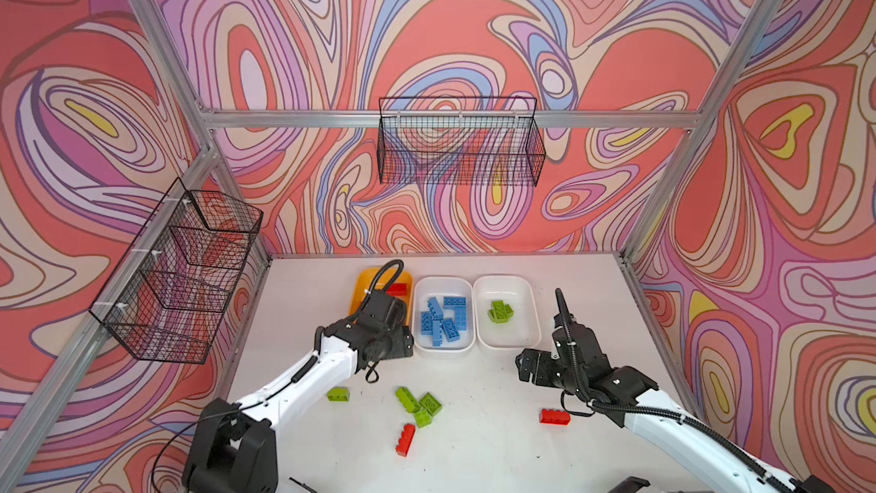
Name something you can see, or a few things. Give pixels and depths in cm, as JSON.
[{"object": "blue lego mid right", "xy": [449, 302], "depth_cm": 108.8}, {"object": "green lego cluster", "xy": [424, 410], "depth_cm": 89.0}, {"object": "blue lego left cluster", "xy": [426, 319], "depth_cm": 105.1}, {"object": "red lego", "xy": [406, 437], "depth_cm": 84.5}, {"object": "green lego", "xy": [502, 317], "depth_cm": 103.8}, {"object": "blue lego upper pair", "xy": [435, 312], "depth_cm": 106.4}]
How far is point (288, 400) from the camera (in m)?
0.476
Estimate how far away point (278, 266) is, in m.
1.251
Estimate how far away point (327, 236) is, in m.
1.230
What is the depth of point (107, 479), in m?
0.646
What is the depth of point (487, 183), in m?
1.109
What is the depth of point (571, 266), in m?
1.274
